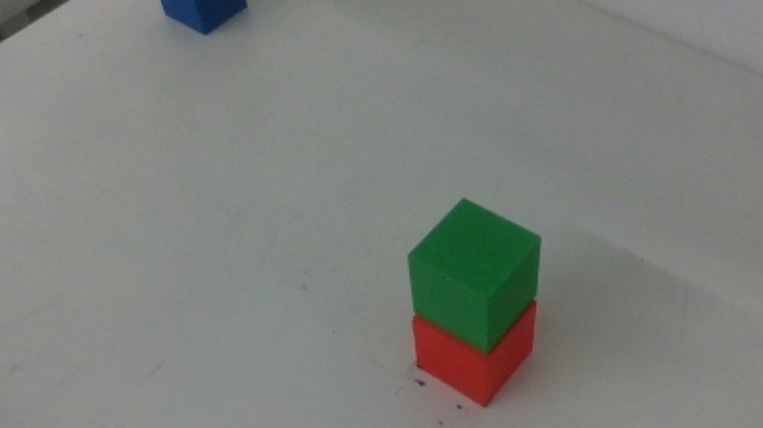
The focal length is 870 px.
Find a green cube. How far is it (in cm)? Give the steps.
Position in the image: (473, 261)
Endpoints: (442, 326), (505, 218)
Apparent size = √((505 − 442)² + (326 − 218)²) = 125 px
Real size ≈ 6.6 cm
Distance from the camera = focal length × real size / apparent size = 870 × 6.6 / 125 = 45.9 cm
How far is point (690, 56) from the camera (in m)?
0.670
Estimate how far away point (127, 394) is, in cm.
51.0
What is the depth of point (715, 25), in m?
0.651
